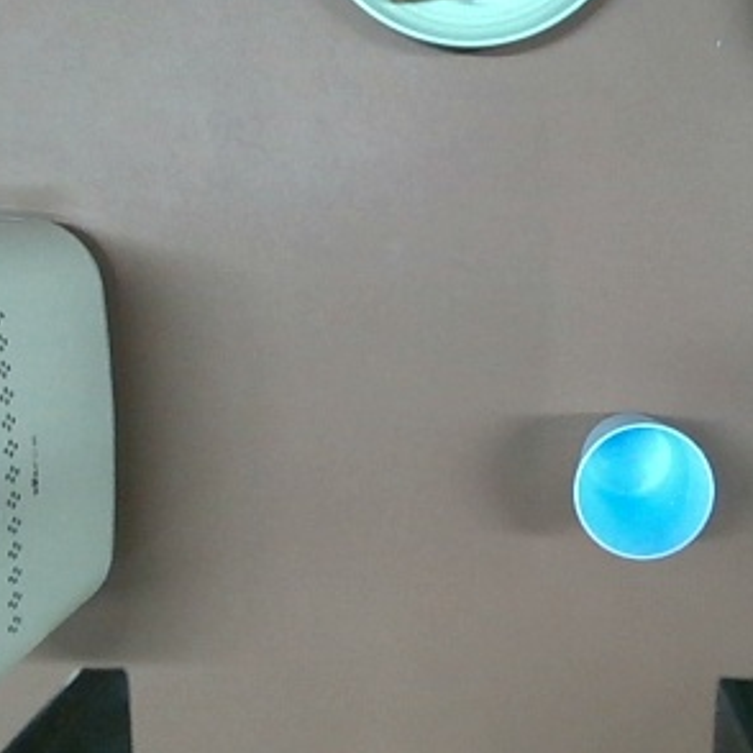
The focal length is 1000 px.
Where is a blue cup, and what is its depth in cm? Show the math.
Pixel: (646, 487)
Endpoints: (615, 551), (671, 427)
Apparent size = √((671 − 615)² + (551 − 427)²) = 136 px
Real size ≈ 8.0 cm
Distance from the camera = focal length × real size / apparent size = 1000 × 8.0 / 136 = 58.8 cm
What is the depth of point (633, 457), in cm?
60.9
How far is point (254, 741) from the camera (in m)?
0.66
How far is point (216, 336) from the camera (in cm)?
62.5
